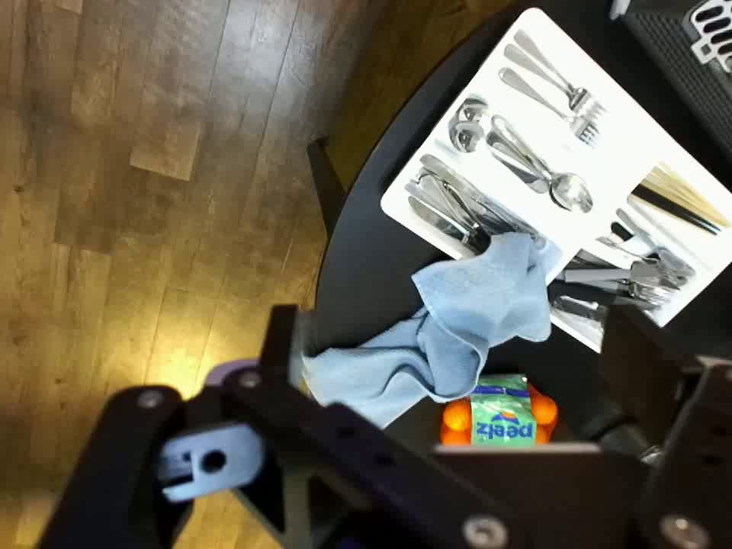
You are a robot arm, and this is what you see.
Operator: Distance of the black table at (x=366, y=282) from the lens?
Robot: 749 millimeters
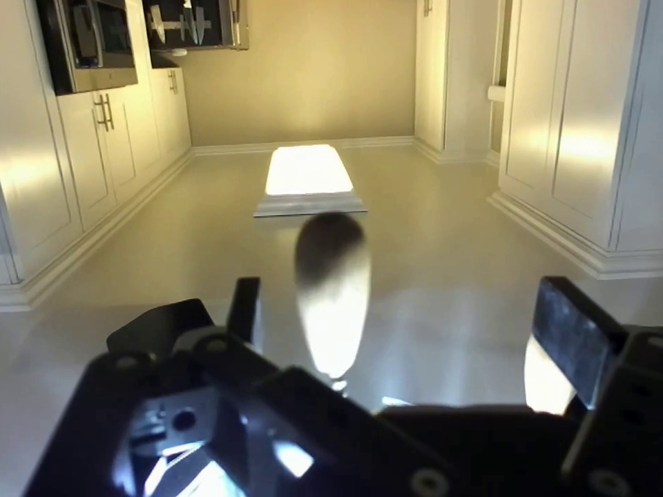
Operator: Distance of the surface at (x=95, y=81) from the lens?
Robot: 2118 millimeters
